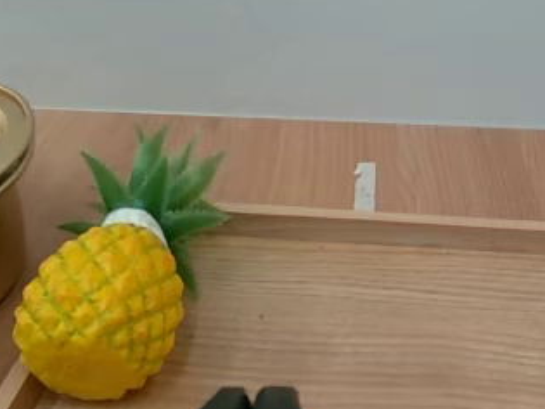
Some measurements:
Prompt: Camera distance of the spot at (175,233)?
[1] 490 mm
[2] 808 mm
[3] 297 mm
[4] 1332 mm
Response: 3

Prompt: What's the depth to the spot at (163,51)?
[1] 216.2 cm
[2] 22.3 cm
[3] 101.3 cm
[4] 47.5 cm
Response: 4

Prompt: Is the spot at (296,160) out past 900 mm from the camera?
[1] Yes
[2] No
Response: 2

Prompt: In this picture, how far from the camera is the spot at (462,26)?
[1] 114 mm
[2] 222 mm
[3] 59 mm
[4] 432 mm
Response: 4

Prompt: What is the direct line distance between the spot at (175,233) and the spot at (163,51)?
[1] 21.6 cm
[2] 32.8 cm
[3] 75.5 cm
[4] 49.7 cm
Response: 1

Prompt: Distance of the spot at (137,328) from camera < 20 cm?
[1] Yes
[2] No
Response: 2

